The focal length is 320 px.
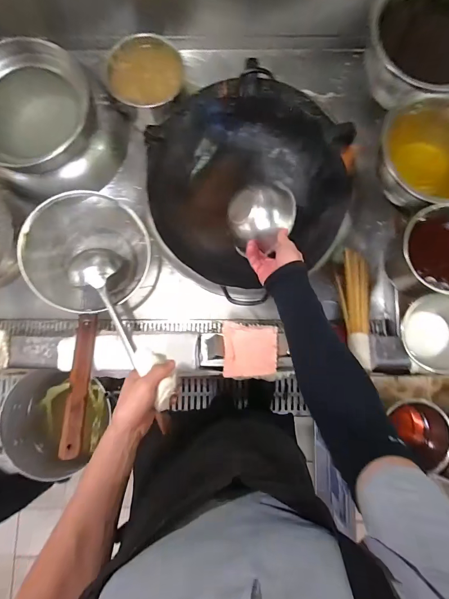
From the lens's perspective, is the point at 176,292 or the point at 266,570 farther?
the point at 176,292

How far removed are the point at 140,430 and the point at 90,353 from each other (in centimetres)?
29.3

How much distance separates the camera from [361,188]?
0.819 meters

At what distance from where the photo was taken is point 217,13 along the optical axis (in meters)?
1.222

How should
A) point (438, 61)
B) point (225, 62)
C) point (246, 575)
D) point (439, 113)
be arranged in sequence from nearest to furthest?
point (246, 575), point (439, 113), point (438, 61), point (225, 62)

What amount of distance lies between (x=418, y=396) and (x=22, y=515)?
1.739 m

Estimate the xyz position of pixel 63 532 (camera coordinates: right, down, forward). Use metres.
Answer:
(-0.201, 0.295, 0.399)

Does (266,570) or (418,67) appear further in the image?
(418,67)

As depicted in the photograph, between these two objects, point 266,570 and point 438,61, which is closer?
point 266,570

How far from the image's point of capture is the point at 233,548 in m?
0.271

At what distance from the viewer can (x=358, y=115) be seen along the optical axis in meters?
0.928

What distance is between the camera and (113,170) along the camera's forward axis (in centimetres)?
91.0

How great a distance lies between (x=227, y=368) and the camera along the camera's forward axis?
0.719 meters

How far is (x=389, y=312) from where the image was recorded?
801 millimetres

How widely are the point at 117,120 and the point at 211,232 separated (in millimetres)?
398

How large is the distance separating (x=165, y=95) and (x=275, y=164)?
1.086 ft

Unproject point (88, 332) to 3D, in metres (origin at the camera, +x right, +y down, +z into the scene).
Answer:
(-0.315, 0.082, 0.764)

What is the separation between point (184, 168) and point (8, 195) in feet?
1.619

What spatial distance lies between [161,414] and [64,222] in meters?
0.533

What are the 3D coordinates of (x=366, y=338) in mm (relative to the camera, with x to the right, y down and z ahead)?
(321, 90, 682)

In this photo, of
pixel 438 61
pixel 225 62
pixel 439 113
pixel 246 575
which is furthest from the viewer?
pixel 225 62

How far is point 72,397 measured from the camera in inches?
26.30

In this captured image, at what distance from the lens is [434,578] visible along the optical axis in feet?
0.689
